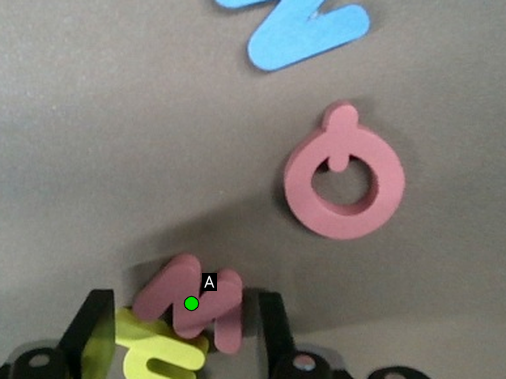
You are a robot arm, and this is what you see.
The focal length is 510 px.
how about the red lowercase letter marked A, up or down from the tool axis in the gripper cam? up
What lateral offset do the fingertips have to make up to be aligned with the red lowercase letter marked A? right 0.3 cm
